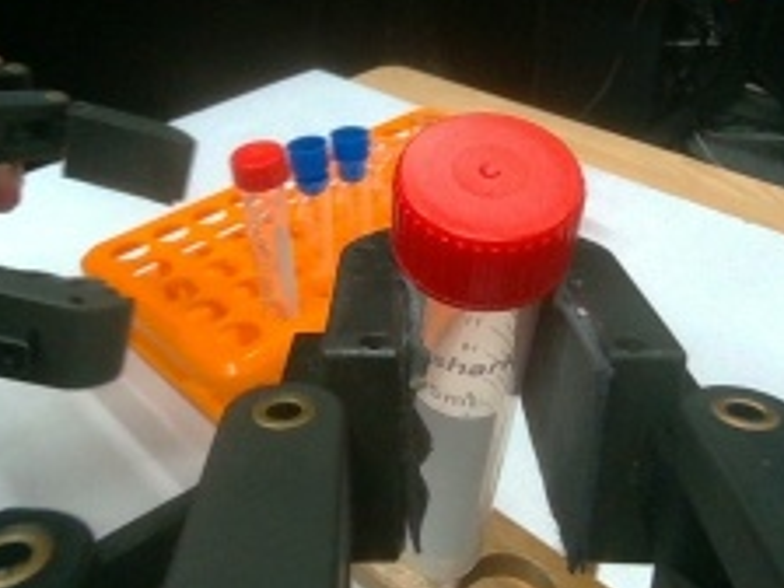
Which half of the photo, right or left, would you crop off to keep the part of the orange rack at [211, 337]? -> Right
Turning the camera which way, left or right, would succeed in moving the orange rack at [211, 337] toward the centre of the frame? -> Left
